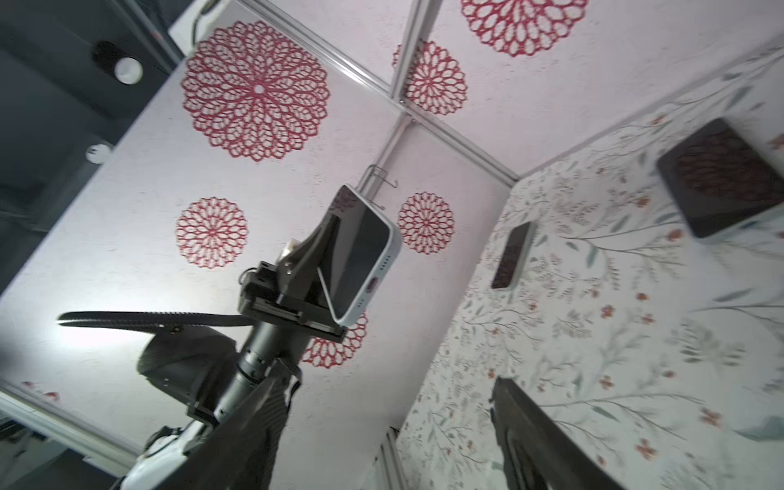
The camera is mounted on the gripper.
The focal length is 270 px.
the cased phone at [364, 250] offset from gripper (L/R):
1.6 cm to the left.
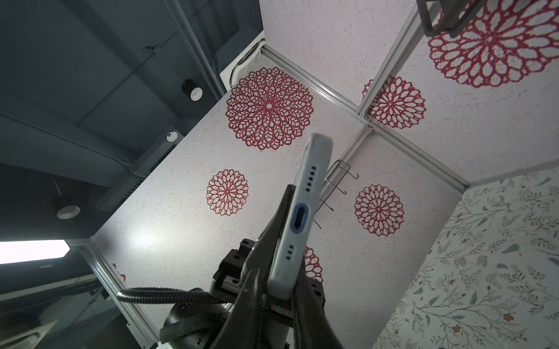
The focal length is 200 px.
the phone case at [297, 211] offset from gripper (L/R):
1.0 cm to the right.
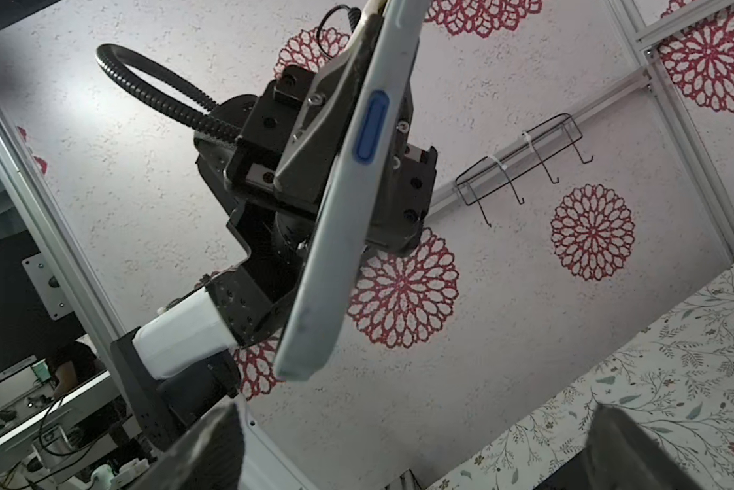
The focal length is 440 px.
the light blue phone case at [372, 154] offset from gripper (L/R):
1.0 cm to the left.
